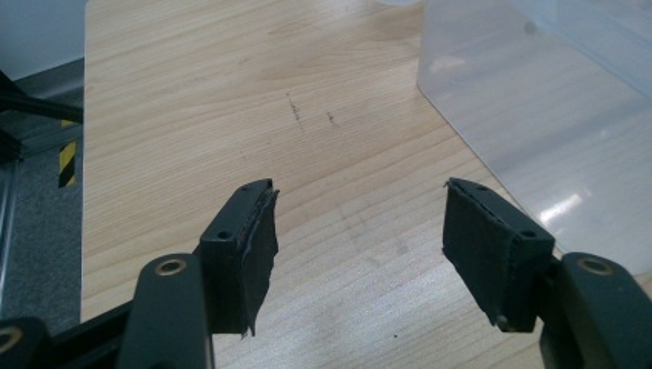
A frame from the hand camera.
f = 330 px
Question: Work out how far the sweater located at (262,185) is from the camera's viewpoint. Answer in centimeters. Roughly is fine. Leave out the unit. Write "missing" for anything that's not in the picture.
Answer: missing

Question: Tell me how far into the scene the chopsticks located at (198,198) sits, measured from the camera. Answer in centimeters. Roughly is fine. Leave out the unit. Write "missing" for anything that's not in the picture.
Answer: missing

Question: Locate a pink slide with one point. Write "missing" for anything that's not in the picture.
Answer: missing

Question: Where in the image can you see any bin wall? Write "missing" for anything that's not in the picture.
Answer: (540,129)

